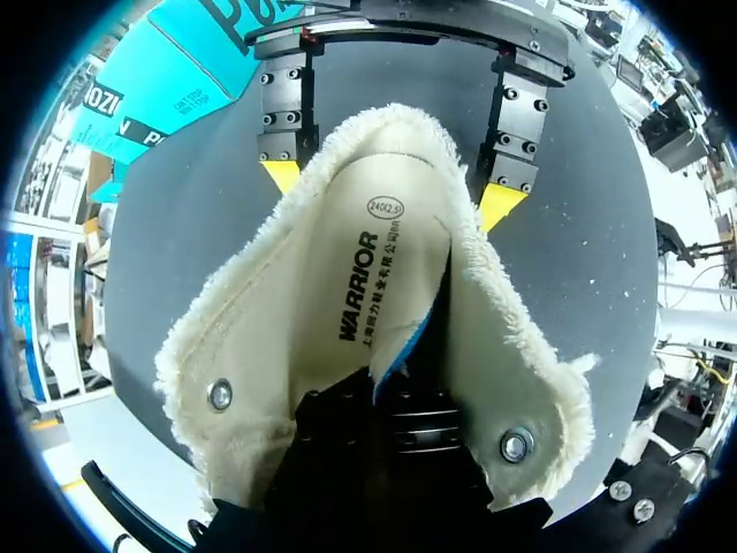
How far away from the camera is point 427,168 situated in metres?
0.102

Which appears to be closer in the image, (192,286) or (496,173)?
(496,173)

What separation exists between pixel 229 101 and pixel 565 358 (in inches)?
13.67

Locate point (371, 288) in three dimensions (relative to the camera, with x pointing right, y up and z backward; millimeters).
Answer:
(-2, -2, -98)

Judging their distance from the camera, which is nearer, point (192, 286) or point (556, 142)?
point (556, 142)

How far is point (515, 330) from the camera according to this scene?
0.056 metres

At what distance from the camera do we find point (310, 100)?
0.266 ft

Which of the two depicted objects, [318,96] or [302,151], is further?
[318,96]

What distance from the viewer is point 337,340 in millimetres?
97

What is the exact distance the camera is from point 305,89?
0.075 metres

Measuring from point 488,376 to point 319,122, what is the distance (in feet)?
0.587

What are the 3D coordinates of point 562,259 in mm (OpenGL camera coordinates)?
(115, 14, -116)

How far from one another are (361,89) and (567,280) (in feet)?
0.636

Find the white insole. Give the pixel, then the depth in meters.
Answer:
(369, 259), 0.099 meters

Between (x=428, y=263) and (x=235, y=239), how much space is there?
5.25 inches

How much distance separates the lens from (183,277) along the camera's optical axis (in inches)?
6.21

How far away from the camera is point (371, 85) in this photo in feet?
0.454

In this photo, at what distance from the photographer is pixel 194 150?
0.165 meters
